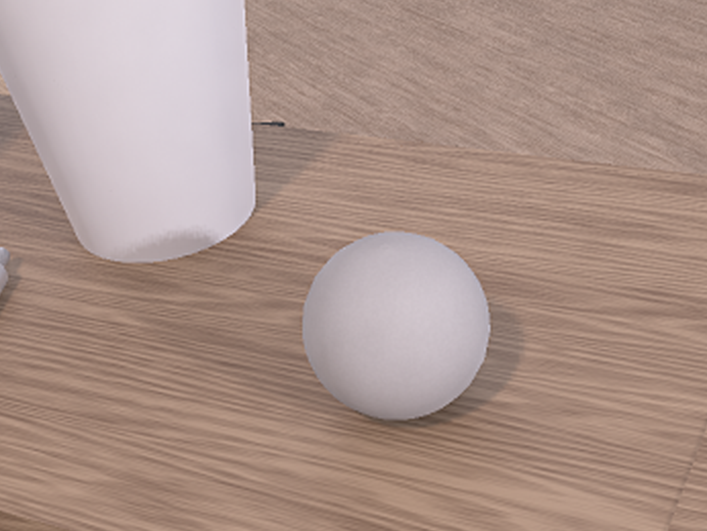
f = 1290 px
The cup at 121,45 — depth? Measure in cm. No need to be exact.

About 34 centimeters.

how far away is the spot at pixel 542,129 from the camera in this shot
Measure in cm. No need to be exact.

About 236 centimeters.

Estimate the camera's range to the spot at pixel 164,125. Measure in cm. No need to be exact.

About 36 centimeters.

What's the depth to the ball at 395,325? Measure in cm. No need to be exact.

About 29 centimeters.

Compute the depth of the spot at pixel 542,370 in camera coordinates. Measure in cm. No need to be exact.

About 32 centimeters.

